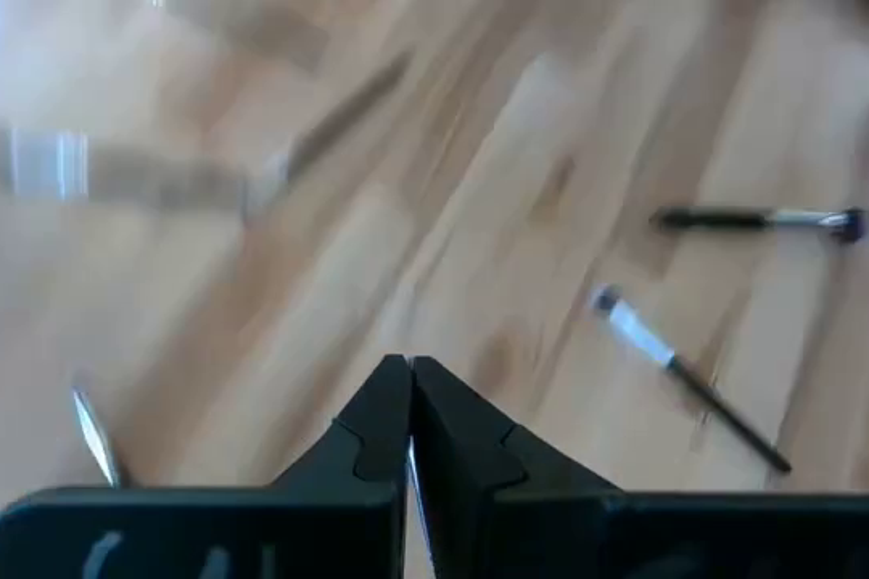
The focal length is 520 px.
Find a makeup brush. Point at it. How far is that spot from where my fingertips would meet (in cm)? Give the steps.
Where the fingertips would meet: pixel (417, 386), depth ≈ 11.0 cm
Makeup brush: pixel (610, 306), depth ≈ 28.7 cm
Forward = object depth − fingertip depth = 28.7 − 11.0 = 17.7 cm
Right of the fingertips ≈ 12.3 cm
Down from the fingertips ≈ -1.3 cm
Total distance = √(forward² + right² + down²) = √(17.7² + 12.3² + (-1.3)²) = 21.6 cm
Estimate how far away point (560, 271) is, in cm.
29.0
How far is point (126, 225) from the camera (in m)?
0.27
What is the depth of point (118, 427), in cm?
24.2
